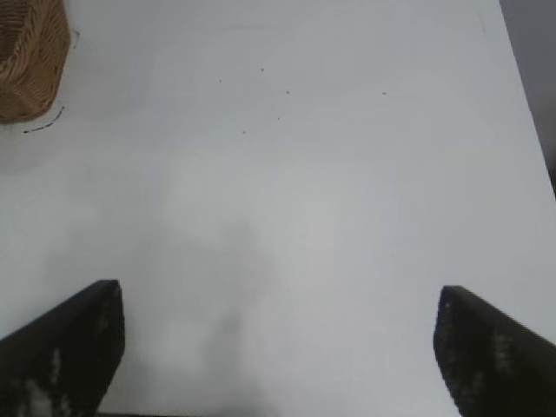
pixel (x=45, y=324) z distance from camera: 92 mm
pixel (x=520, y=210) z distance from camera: 399 mm
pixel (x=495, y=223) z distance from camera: 394 mm
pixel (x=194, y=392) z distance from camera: 336 mm
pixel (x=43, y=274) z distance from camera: 381 mm
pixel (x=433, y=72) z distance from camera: 477 mm
